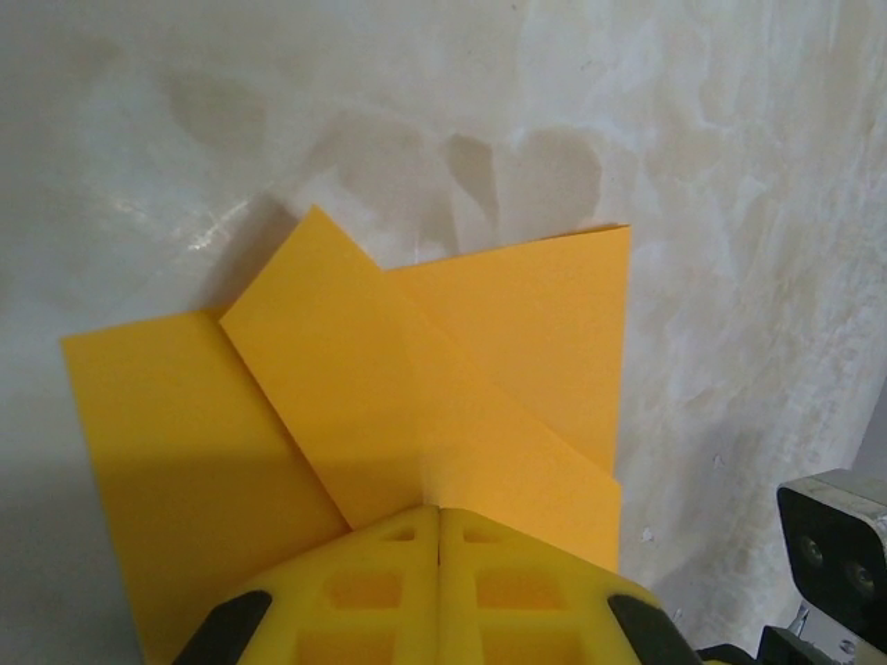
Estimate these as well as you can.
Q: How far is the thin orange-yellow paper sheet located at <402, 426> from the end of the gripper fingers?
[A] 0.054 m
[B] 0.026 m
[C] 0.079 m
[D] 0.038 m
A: B
